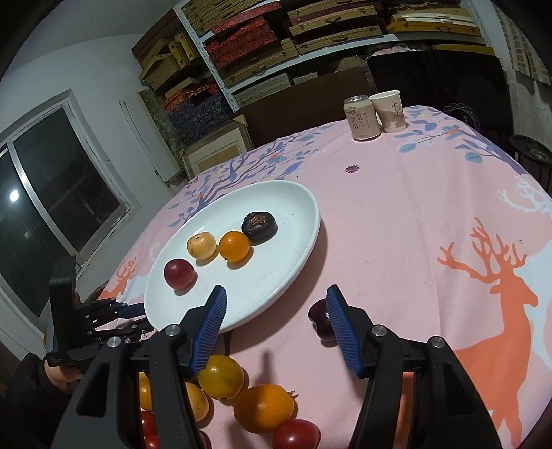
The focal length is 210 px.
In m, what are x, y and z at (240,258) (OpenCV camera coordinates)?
(-0.042, 0.027, 0.240)

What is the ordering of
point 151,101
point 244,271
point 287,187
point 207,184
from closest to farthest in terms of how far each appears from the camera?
point 244,271 → point 287,187 → point 207,184 → point 151,101

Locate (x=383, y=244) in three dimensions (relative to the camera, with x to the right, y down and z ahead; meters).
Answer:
(0.102, 0.009, 0.187)

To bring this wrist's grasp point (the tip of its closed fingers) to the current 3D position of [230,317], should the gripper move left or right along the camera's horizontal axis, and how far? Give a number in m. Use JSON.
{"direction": "left", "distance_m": 0.046}

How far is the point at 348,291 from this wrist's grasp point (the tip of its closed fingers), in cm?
7.3

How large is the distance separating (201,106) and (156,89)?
47.4cm

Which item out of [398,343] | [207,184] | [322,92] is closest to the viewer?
[398,343]

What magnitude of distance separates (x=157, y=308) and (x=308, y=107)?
1.29 meters

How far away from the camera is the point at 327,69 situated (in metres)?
1.00

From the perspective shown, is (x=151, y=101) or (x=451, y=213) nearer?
(x=451, y=213)

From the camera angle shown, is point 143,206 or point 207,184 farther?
point 143,206

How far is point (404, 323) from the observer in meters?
0.12

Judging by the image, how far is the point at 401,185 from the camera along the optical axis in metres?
0.24

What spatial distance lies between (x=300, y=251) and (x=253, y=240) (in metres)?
0.07

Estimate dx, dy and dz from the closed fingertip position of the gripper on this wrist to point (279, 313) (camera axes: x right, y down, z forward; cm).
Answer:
(0.1, 3.5, 5.5)

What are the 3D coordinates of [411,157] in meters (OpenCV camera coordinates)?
(0.210, -0.122, 0.270)

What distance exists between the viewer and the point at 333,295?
107mm

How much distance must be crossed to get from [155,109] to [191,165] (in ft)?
2.06

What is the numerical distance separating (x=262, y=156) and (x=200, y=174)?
31.3 centimetres

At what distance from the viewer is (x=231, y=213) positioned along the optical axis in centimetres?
34.6

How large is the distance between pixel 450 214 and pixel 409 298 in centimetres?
10.6

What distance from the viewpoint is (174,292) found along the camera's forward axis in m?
0.26

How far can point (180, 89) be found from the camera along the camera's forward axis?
129.6cm

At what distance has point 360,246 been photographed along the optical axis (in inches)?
7.87

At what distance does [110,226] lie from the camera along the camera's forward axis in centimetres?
113.2

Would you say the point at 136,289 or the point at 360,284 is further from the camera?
the point at 136,289

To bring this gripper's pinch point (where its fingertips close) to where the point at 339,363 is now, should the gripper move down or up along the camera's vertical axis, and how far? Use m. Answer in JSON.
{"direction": "down", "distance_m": 0.054}
